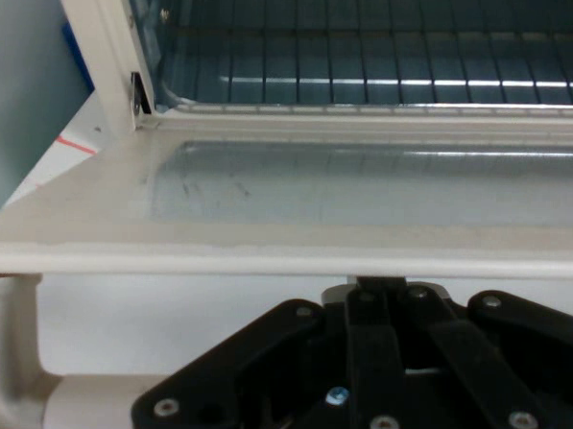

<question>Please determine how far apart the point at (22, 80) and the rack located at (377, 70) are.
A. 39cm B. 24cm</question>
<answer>A.</answer>
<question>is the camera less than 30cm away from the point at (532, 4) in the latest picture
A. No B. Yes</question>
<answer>A.</answer>
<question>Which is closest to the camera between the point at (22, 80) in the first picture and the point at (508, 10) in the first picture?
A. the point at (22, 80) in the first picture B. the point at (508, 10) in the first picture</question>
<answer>B.</answer>
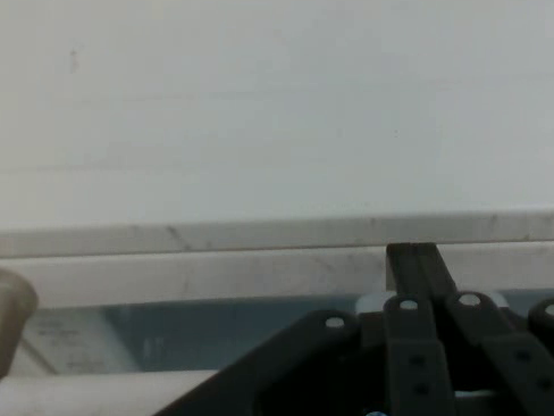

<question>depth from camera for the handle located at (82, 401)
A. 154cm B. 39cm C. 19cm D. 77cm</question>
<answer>C.</answer>
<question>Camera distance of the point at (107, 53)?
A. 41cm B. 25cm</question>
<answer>B.</answer>
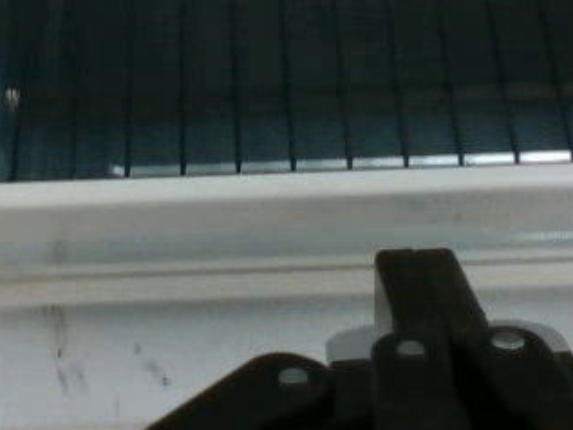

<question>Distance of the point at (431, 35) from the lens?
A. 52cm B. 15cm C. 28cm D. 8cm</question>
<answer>A.</answer>
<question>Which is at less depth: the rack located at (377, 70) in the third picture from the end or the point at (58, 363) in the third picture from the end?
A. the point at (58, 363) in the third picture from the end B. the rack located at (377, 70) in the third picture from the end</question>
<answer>A.</answer>
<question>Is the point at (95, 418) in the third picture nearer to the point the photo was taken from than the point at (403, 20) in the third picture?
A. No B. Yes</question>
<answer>B.</answer>
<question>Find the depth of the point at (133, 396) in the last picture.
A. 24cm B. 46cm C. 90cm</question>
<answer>B.</answer>
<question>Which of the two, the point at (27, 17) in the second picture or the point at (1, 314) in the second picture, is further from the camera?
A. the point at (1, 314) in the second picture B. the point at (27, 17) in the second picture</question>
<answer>B.</answer>
